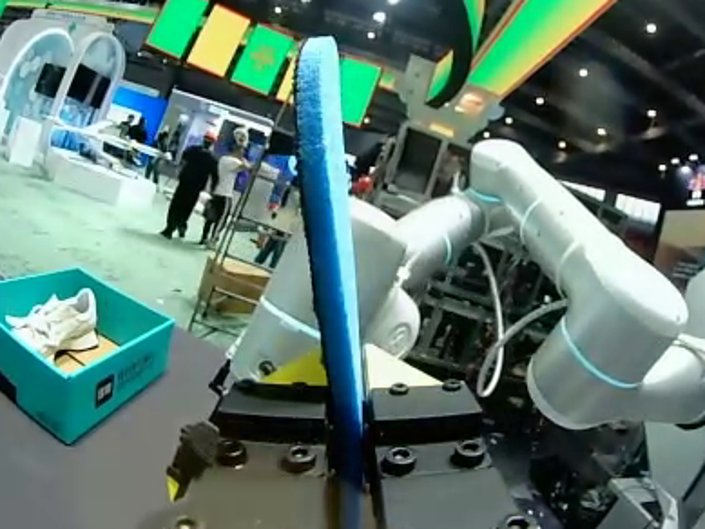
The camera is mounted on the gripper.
the spot at pixel (x=368, y=71) z-depth (centimetres) = 627
far object the spot at pixel (x=118, y=327) vs the spot at pixel (x=178, y=307) = spot at pixel (x=178, y=307)
depth separation the spot at pixel (x=609, y=462) to the spot at pixel (x=77, y=67) (centimetres) = 295
the spot at pixel (x=77, y=67) to the spot at pixel (x=535, y=457) dist (centimetres) = 770
the spot at pixel (x=658, y=207) z distance from camera (centimetres) = 546
the spot at pixel (x=609, y=462) ↔ the spot at pixel (x=118, y=327) distance (centimetres) = 228
sensor-to-spot at pixel (x=535, y=457) distance (centimetres) = 225
